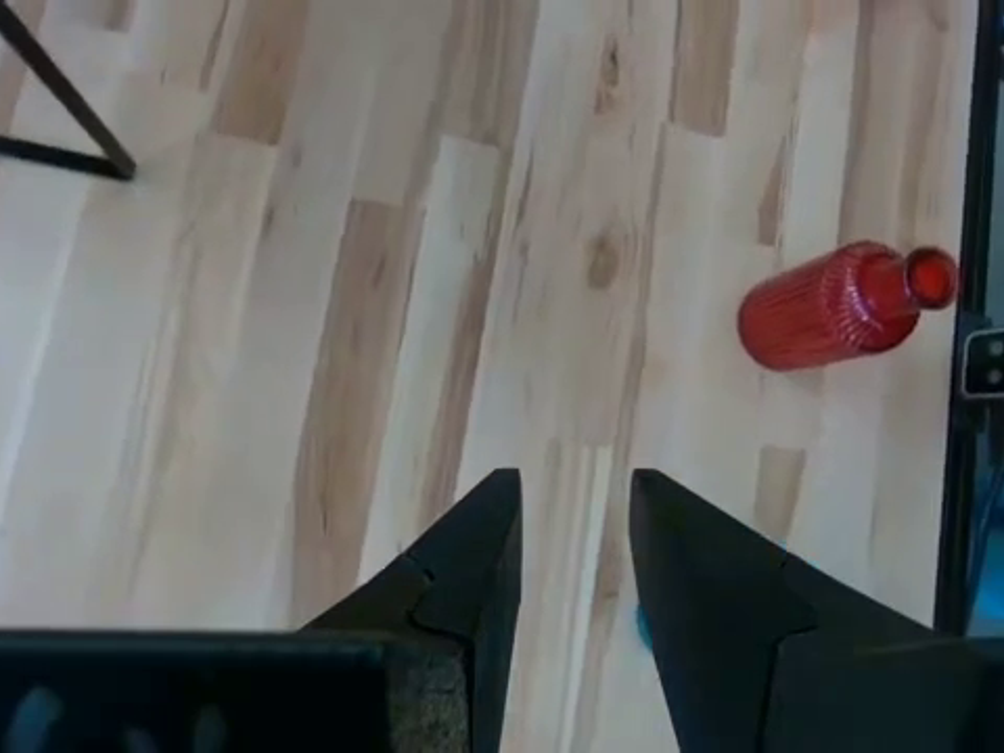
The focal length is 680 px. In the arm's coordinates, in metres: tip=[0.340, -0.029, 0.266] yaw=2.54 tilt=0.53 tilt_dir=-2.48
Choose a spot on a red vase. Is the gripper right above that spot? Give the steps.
Red vase: at (833, 312)
Spot straight below the gripper: (457, 491)
Error right in the image ≈ 0.179 m
Error up in the image ≈ 0.089 m
Image right, in the arm's axes = (cos(yaw), sin(yaw)) = (cos(2.54), sin(2.54)) = (-0.824, 0.566)
Image up, in the arm's axes = (-sin(yaw), cos(yaw)) = (-0.566, -0.824)
Move = error right × image right + error up × image up = 0.179 × (-0.824, 0.566) + 0.089 × (-0.566, -0.824) = (-0.198, 0.028) m
Target = tip + move = (0.340, -0.029) + (-0.198, 0.028) = (0.142, -0.001) m
Distance to move = √((-0.198)² + 0.028²) = 0.200 m
Lined up (within 0.02 m)? 0.200 ≥ 0.02, so no
